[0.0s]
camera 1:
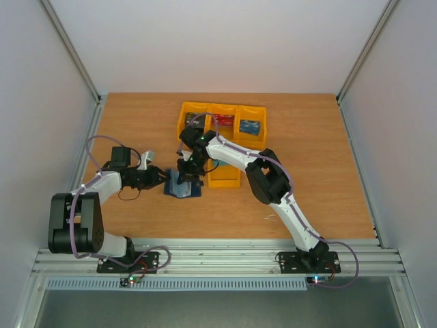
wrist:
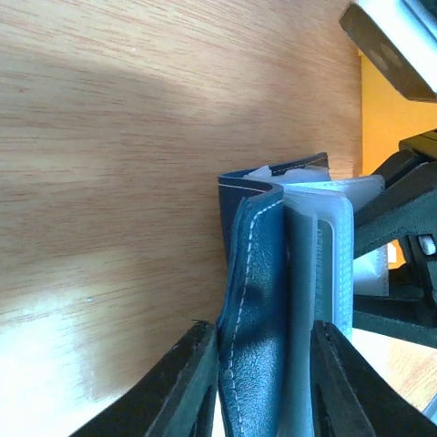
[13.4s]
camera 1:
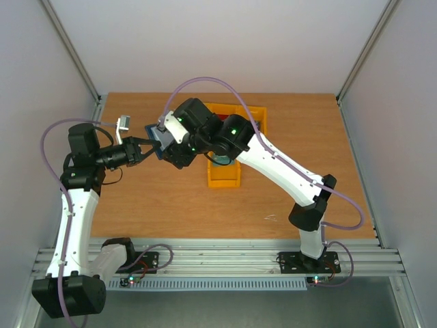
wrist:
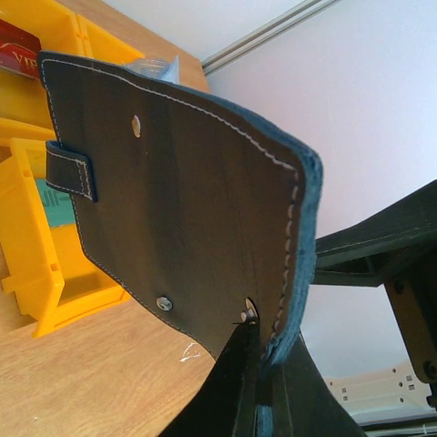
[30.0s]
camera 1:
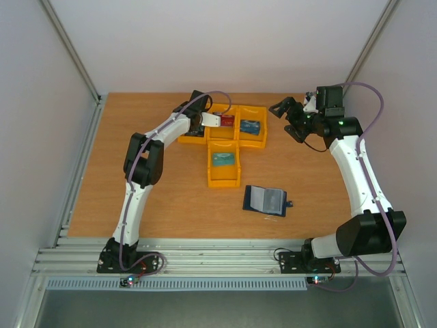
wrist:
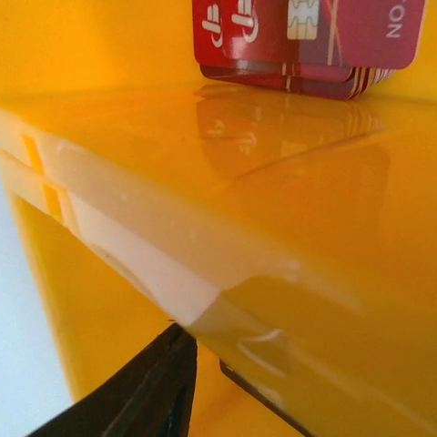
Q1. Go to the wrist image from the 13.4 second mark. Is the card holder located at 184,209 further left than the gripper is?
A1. yes

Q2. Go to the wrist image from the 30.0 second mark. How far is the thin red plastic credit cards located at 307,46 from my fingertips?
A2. 7.5 cm

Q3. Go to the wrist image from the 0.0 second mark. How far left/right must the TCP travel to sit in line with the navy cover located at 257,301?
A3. 0.2 cm to the left

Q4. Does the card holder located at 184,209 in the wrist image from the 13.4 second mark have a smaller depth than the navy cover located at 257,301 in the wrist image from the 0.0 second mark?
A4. no

